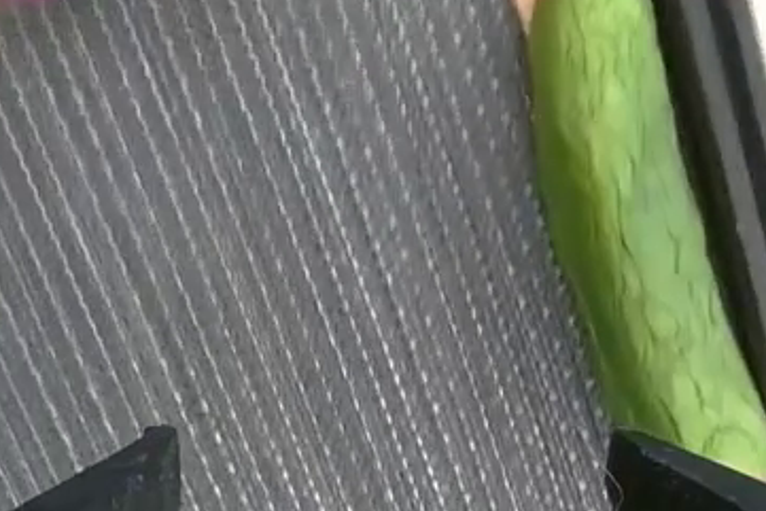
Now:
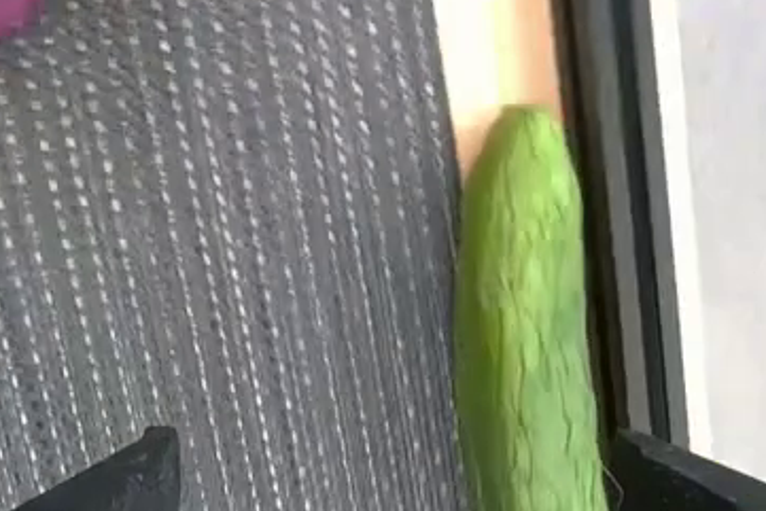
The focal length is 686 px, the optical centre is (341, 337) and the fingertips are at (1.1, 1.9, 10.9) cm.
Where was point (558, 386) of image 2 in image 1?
[658, 206]
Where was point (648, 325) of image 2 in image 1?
[746, 133]
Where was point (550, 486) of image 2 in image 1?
[665, 306]
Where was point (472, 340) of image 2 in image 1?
[559, 181]
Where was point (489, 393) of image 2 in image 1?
[586, 226]
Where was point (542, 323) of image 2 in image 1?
[630, 141]
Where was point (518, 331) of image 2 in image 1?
[607, 156]
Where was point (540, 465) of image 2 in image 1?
[651, 286]
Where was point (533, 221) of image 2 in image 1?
[604, 39]
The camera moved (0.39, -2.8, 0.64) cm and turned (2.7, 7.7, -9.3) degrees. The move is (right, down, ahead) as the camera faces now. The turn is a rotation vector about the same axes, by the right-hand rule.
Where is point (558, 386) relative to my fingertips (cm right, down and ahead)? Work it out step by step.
In image 1: (658, 206)
Lens distortion: small
With the camera's turn undone = (658, 206) rotated by (-2.7, -7.7, 9.3) degrees = (564, 288)
Parallax in y = 288 - 386 = -98 px
Pixels from centre = 288 - 337 = -49 px
Depth = (focal length × move down - pixels from centre × move ahead) / parallax = (686 × (-2.8) - (-49) × 0.64) / (-98) = (-1920.8 - (-31.36)) / (-98) = -1889.44 / (-98) = 19.3 cm
Right of the camera = (x - centre x) × depth / focal length = (558 - 341) × 19.3 / 686 = 6.1 cm
Down from the camera = (y - centre y) × depth / focal length = (386 - 337) × 19.3 / 686 = 1.4 cm
Offset = (right, down, depth) - fingertips = (6.1, 1.4, 19.3) - (1.1, 1.9, 10.9) = (5.0, -0.5, 8.4) cm
Is that point where the fingertips would close? no
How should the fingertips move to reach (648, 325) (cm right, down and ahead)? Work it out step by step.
In image 1: (746, 133)
Lens distortion: small
With the camera's turn undone = (746, 133) rotated by (-2.7, -7.7, 9.3) degrees = (649, 236)
Parallax in y = 236 - 325 = -89 px
Pixels from centre = 236 - 337 = -101 px
Depth = (focal length × move down - pixels from centre × move ahead) / parallax = (686 × (-2.8) - (-101) × 0.64) / (-89) = (-1920.8 - (-64.64)) / (-89) = -1856.16 / (-89) = 20.9 cm
Right of the camera = (x - centre x) × depth / focal length = (648 - 341) × 20.9 / 686 = 9.4 cm
Down from the camera = (y - centre y) × depth / focal length = (325 - 337) × 20.9 / 686 = -0.4 cm
Offset = (right, down, depth) - fingertips = (9.4, -0.4, 20.9) - (1.1, 1.9, 10.9) = (8.3, -2.3, 10.0) cm
Is that point where the fingertips would close? no
